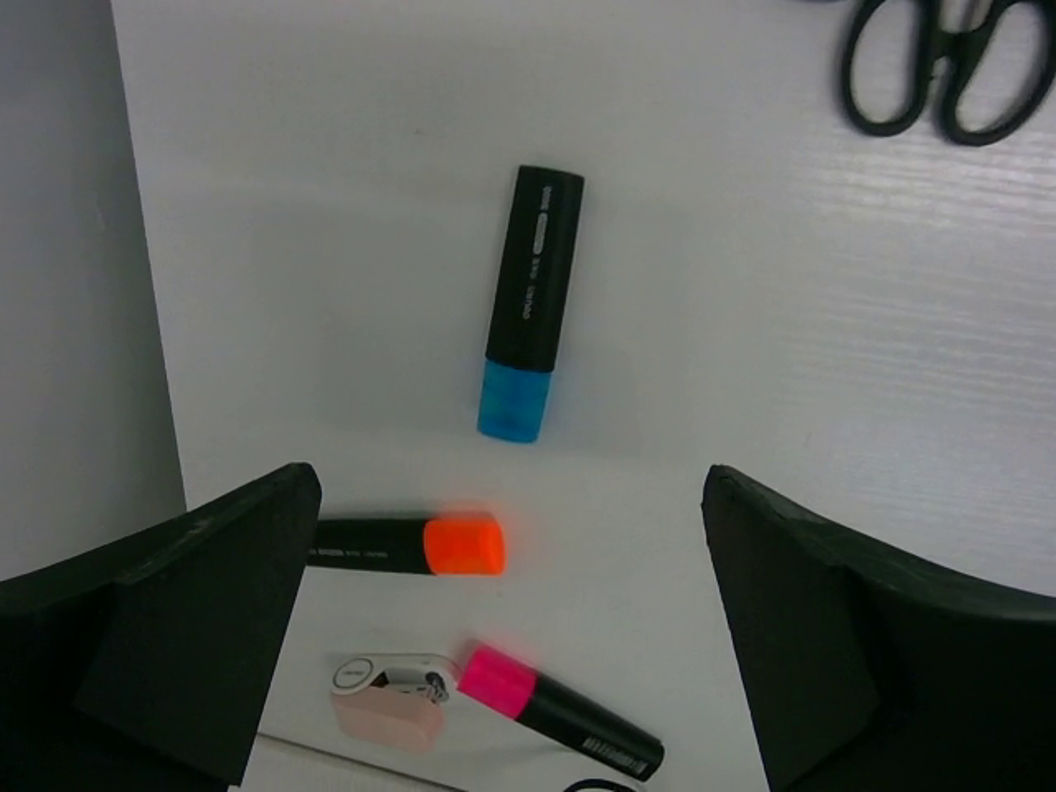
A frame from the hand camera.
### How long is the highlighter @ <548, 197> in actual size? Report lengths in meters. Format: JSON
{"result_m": 0.103}

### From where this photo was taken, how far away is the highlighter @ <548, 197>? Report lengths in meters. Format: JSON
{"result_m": 0.227}

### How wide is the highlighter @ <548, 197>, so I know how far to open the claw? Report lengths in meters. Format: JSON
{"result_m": 0.026}

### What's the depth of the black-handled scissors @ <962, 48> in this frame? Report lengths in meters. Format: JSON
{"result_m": 0.189}

